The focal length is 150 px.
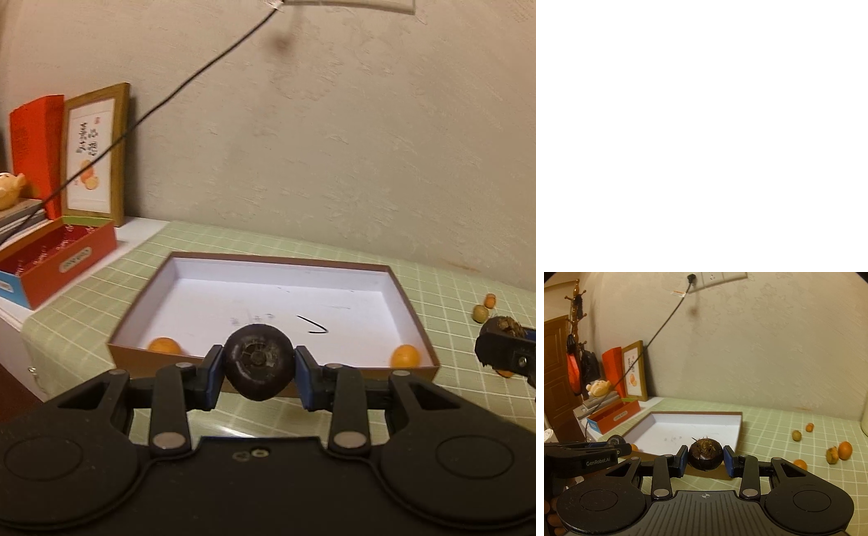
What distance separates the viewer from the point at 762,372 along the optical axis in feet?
1.622

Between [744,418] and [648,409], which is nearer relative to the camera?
[744,418]

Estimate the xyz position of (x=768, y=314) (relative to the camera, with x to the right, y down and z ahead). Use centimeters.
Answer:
(20.5, -31.8, 38.8)

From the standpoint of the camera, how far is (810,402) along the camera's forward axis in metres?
0.433

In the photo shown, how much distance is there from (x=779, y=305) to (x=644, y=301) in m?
0.678

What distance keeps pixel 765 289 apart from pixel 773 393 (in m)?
0.370

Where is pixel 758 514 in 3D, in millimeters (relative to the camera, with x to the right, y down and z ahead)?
(19, 37, 44)

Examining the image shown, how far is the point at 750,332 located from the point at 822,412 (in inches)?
14.72

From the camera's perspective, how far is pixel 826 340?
12.57 inches

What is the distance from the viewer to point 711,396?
66.0 cm

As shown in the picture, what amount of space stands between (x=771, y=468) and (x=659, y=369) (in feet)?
2.569

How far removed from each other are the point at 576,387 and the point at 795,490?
1516 mm

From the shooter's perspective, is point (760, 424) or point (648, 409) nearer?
point (760, 424)

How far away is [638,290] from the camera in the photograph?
59.9 centimetres

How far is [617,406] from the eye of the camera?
72.6 centimetres

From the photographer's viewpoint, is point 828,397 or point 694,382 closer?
point 828,397

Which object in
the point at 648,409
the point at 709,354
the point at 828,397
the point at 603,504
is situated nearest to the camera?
the point at 603,504

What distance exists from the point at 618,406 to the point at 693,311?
61.1cm

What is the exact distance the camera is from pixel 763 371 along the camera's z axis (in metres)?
0.492

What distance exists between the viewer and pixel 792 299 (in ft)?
1.043

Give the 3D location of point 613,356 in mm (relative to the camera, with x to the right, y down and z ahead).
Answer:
(-612, -366, 819)

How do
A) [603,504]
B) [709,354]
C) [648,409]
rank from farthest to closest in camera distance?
[648,409], [709,354], [603,504]

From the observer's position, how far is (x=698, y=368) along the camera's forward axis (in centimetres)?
63.3
